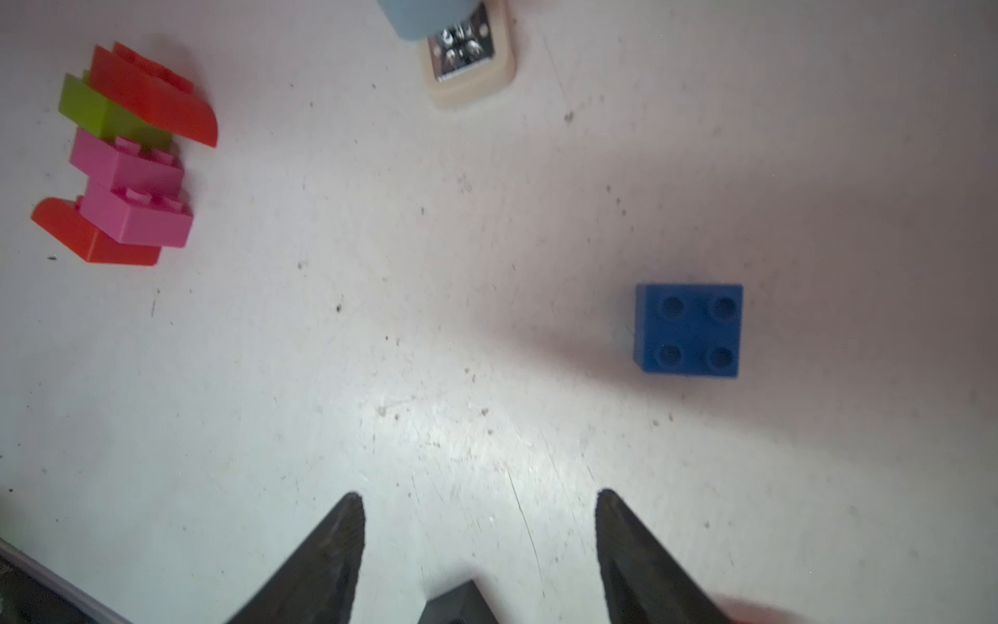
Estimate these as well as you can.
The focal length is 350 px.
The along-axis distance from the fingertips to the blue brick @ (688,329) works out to 49 mm.
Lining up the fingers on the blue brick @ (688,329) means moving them 74 mm to the right and 26 mm up.
